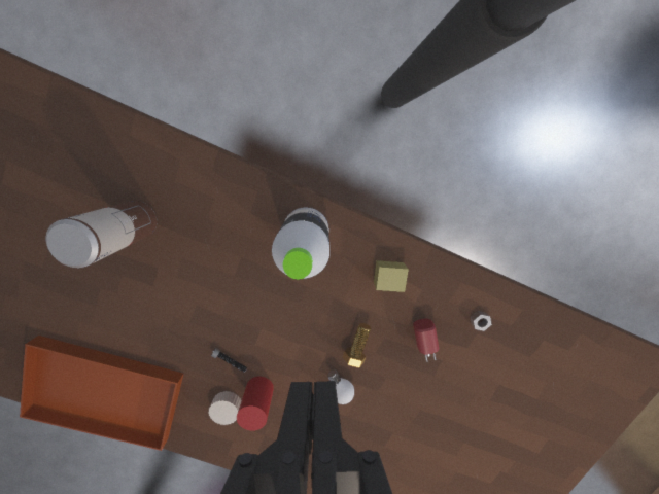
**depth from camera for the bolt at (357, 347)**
roughly 50.4 centimeters

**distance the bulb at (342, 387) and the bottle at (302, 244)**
roughly 28.8 centimeters

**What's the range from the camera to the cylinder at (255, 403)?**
roughly 48.8 centimeters

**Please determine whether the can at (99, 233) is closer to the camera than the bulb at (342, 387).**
yep

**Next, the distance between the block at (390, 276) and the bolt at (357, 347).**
roughly 12.6 centimeters

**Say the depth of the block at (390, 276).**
roughly 46.7 centimeters

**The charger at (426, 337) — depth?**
roughly 48.9 centimeters

